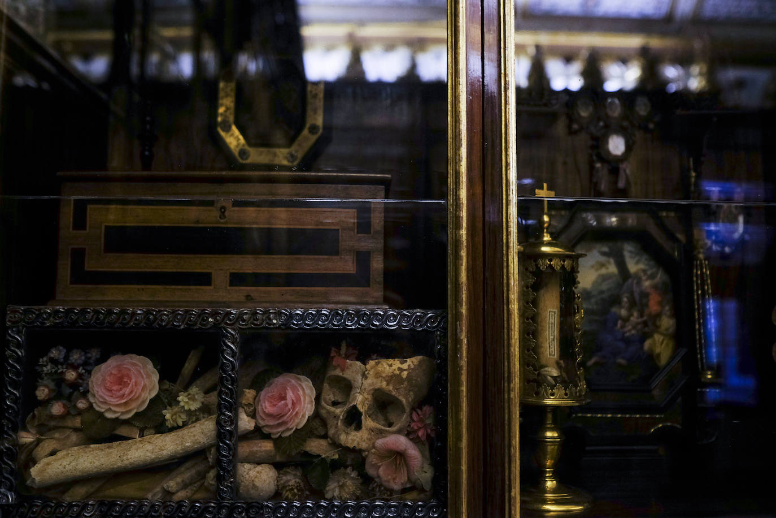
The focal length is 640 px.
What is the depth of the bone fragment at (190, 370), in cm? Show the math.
Endpoints: (200, 346), (179, 389)
True size ≈ 7.1 cm
Apparent size = sqrt((200 - 179)^2 + (389 - 346)^2) = 48 px
Distance = focal length * true size / apparent size = 640 * 7.1 / 48 = 94.7 cm
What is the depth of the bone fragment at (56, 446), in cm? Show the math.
Endpoints: (32, 454), (85, 435)
True size ≈ 8.3 cm
Apparent size = sqrt((85 - 32)^2 + (454 - 435)^2) = 56 px
Distance = focal length * true size / apparent size = 640 * 8.3 / 56 = 94.9 cm
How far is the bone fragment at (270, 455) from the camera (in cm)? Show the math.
Endpoints: (237, 451), (338, 449)
True size ≈ 14.7 cm
Apparent size = sqrt((338 - 237)^2 + (451 - 449)^2) = 101 px
Distance = focal length * true size / apparent size = 640 * 14.7 / 101 = 93.1 cm
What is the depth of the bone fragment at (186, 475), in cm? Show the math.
Endpoints: (168, 491), (207, 459)
True size ≈ 7.4 cm
Apparent size = sqrt((207 - 168)^2 + (491 - 459)^2) = 50 px
Distance = focal length * true size / apparent size = 640 * 7.4 / 50 = 94.7 cm
